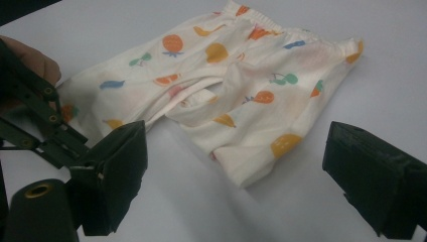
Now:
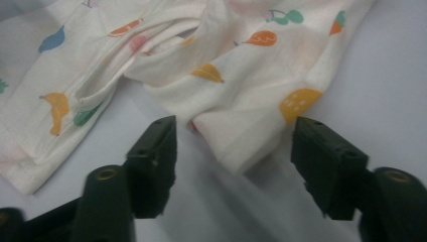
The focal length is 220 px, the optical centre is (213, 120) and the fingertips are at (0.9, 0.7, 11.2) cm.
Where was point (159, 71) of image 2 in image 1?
[193, 117]
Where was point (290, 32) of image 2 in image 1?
[285, 92]
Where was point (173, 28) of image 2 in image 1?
[202, 82]
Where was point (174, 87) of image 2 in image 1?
[202, 128]
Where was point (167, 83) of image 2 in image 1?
[197, 125]
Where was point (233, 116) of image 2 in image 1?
[240, 150]
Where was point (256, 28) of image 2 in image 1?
[261, 88]
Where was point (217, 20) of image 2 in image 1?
[233, 84]
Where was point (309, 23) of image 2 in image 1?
[301, 84]
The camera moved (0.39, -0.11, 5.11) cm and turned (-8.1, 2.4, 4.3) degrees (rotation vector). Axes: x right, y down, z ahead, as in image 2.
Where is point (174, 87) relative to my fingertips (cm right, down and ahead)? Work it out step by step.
Match in image 1: (202, 128)
Lens distortion: small
With the camera's turn undone = (202, 128) rotated by (8.1, -2.4, -4.3) degrees = (192, 98)
Shift in x = 192 − 174 = 18 px
Pixels from centre = 192 − 213 = -21 px
Depth = (focal length × move right − pixels from centre × move ahead) ÷ shift = (220 × 0.39 − (-21) × 5.11) ÷ 18 = (85.8 − (-107.31)) ÷ 18 = 193.11 ÷ 18 = 10.7 cm
Right of the camera = (x − centre x) × depth ÷ focal length = (174 − 213) × 10.7 ÷ 220 = -1.9 cm
Down from the camera = (y − centre y) × depth ÷ focal length = (87 − 120) × 10.7 ÷ 220 = -1.6 cm
From the fingertips = (right, down, depth) − fingertips = (-1.9, -1.6, 10.7) − (0.9, 0.7, 11.2) = (-2.8, -2.3, -0.5) cm
If I closed now, would that point be between the fingertips? no
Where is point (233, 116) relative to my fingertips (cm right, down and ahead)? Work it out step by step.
Match in image 1: (240, 150)
Lens distortion: small
With the camera's turn undone = (240, 150) rotated by (8.1, -2.4, -4.3) degrees = (231, 117)
Shift in x = 231 − 233 = -2 px, too small to triangulate
Depth by eye ≈ 9.6 cm
Right of the camera = (x − centre x) × depth ÷ focal length = (233 − 213) × 9.6 ÷ 220 = 0.9 cm
Down from the camera = (y − centre y) × depth ÷ focal length = (116 − 120) × 9.6 ÷ 220 = -0.2 cm
From the fingertips = (right, down, depth) − fingertips = (0.9, -0.2, 9.6) − (0.9, 0.7, 11.2) = (0.0, -0.9, -1.6) cm
If I closed now, would that point be between the fingertips? maybe
